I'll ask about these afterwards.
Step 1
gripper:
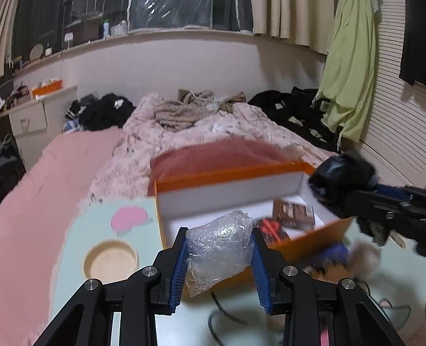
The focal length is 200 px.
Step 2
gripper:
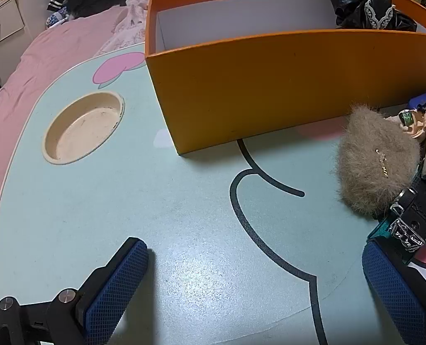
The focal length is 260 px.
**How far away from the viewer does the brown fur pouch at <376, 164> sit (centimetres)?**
Around 9.4 cm.

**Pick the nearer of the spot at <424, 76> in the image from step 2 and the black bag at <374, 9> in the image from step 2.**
The spot at <424, 76> in the image from step 2, it seems.

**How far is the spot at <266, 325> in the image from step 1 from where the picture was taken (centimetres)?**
Maybe 14.5 cm.

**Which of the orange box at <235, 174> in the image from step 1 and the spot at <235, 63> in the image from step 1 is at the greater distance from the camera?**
It's the spot at <235, 63> in the image from step 1.

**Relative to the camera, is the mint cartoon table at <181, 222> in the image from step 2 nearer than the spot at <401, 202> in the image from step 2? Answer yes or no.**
no

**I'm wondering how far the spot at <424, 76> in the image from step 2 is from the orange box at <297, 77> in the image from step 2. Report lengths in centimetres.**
roughly 11.2 cm

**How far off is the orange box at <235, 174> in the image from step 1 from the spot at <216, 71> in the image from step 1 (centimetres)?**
I get 114.0 cm.

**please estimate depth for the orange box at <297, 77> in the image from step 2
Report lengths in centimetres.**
Approximately 11.6 cm.

